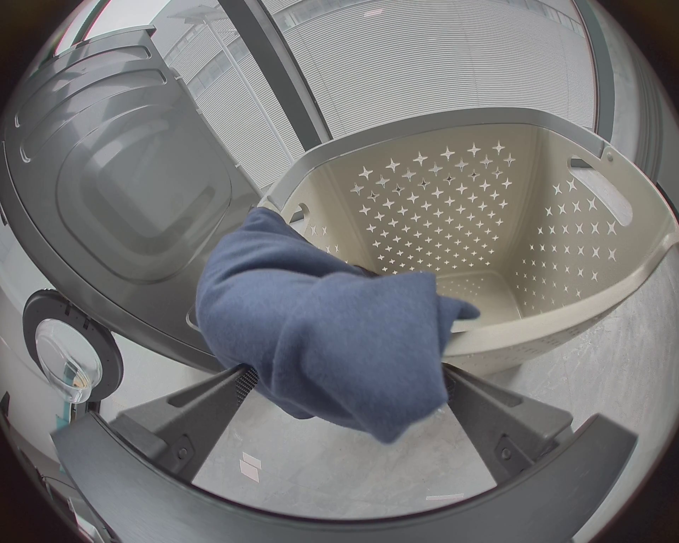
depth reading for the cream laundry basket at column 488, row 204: 236 millimeters
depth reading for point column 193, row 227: 248 millimeters
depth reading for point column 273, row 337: 74 millimeters
